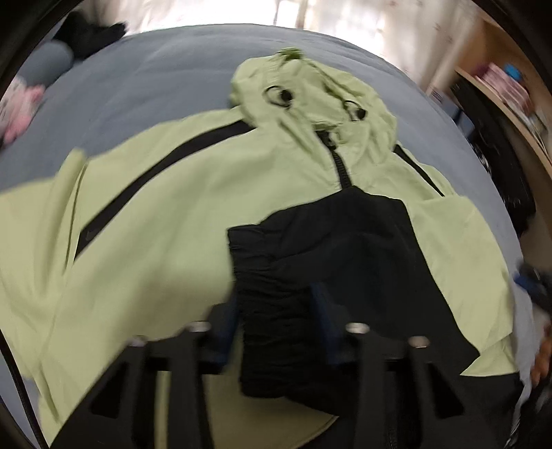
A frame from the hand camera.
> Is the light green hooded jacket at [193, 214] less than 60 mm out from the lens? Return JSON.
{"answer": false}
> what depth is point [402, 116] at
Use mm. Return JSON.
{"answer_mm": 338}
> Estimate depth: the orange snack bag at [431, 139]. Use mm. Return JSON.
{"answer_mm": null}
